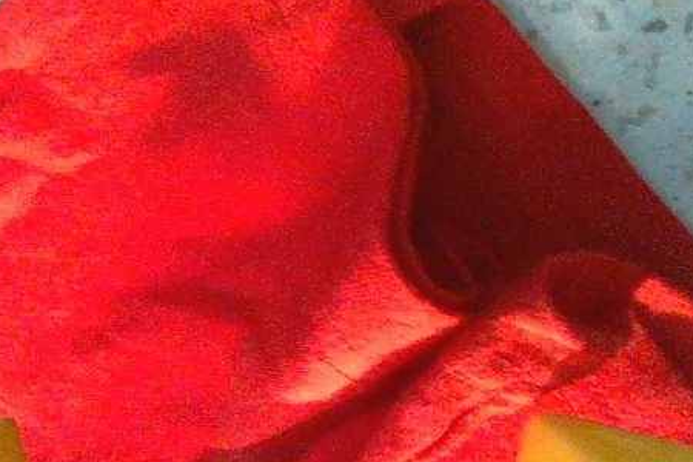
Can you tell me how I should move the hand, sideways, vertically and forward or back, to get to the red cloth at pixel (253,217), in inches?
Roughly 0.1 inches left, 0.7 inches up and 1.7 inches forward.

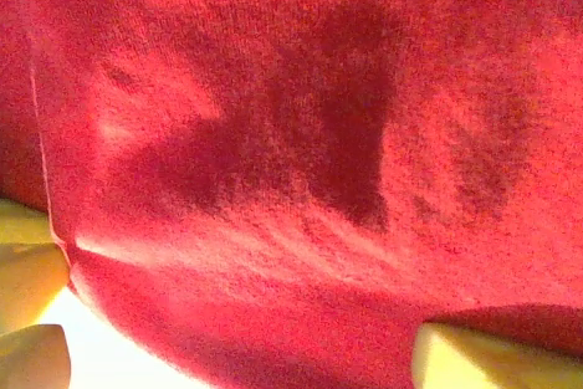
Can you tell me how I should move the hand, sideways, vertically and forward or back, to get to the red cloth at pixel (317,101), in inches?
Roughly 0.5 inches right, 1.8 inches up and 0.4 inches forward.

